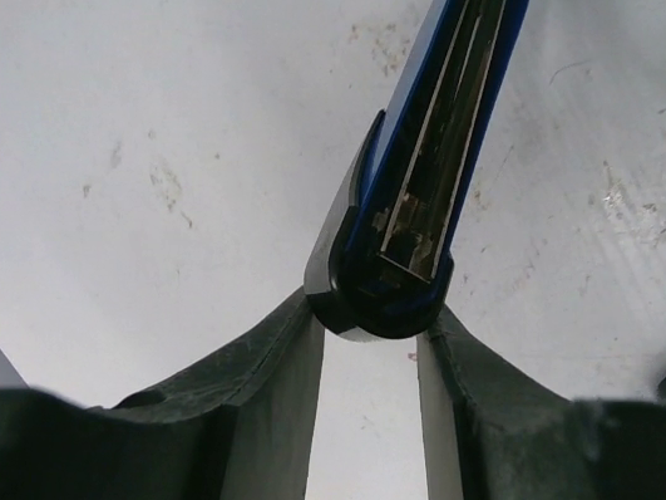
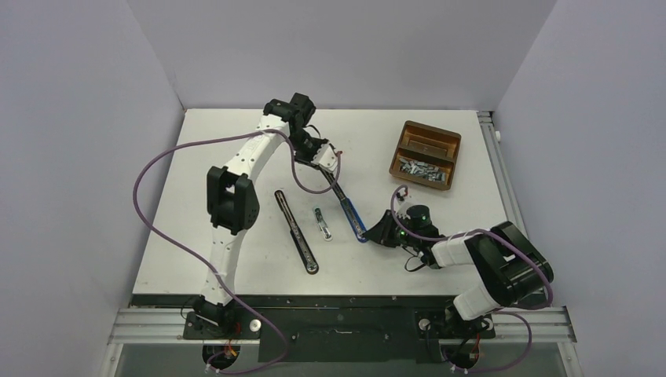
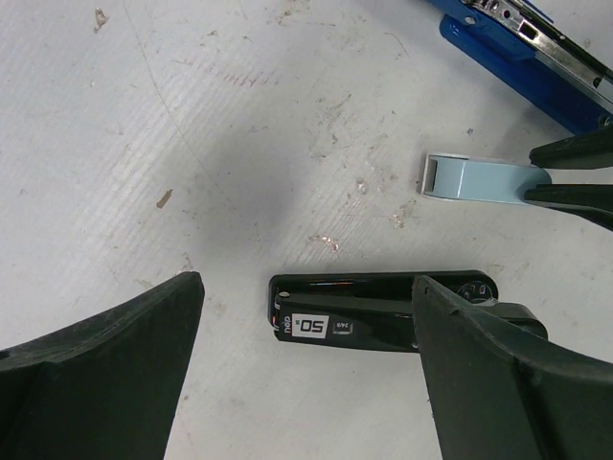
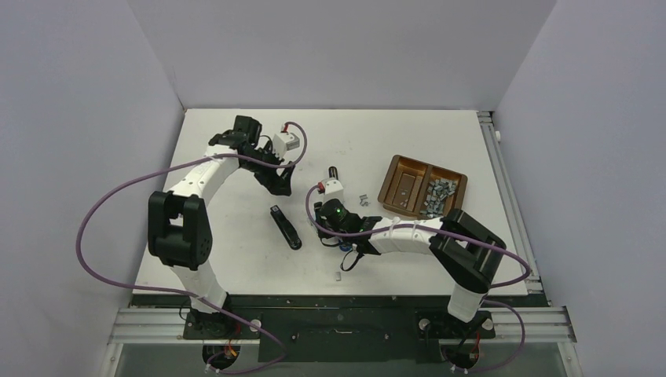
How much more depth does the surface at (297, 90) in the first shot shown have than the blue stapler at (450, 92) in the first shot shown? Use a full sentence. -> Depth-wise, the surface at (297, 90) in the first shot shown exceeds the blue stapler at (450, 92) in the first shot shown by 12.1 centimeters.
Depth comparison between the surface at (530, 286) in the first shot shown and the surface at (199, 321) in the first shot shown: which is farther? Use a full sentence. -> Comparing how far the surface at (530, 286) in the first shot shown and the surface at (199, 321) in the first shot shown are from the camera, the farther is the surface at (199, 321) in the first shot shown.
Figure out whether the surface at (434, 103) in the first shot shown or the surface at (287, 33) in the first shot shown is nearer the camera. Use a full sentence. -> Depth-wise, of the surface at (287, 33) in the first shot shown and the surface at (434, 103) in the first shot shown, the nearer is the surface at (434, 103) in the first shot shown.
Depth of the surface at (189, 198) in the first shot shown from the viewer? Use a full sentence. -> Seen from the camera, the surface at (189, 198) in the first shot shown lies at a depth of 29.4 centimeters.
